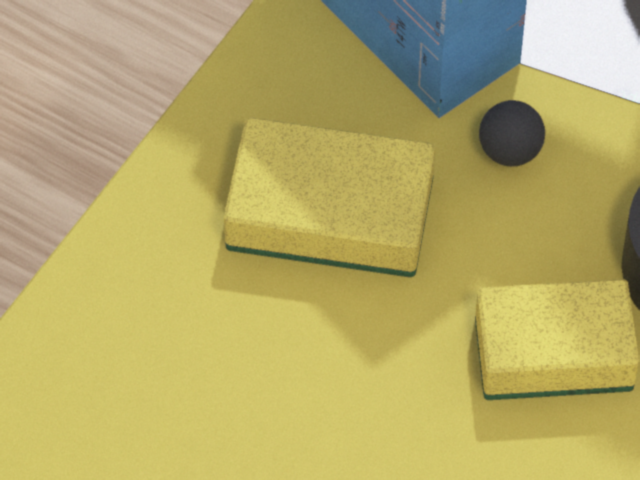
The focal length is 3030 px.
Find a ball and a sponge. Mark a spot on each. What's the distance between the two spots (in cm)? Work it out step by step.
Ball: pixel (512, 133), depth ≈ 179.4 cm
Sponge: pixel (329, 197), depth ≈ 177.1 cm
Gap in the image plane ≈ 11.5 cm
Depth gap = 179.4 − 177.1 = 2.3 cm
Total distance = √(gap in the image plane² + depth gap²) = √(11.5² + 2.3²) = 11.7 cm
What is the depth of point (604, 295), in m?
1.737
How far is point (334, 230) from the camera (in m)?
1.759
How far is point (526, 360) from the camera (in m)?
1.715
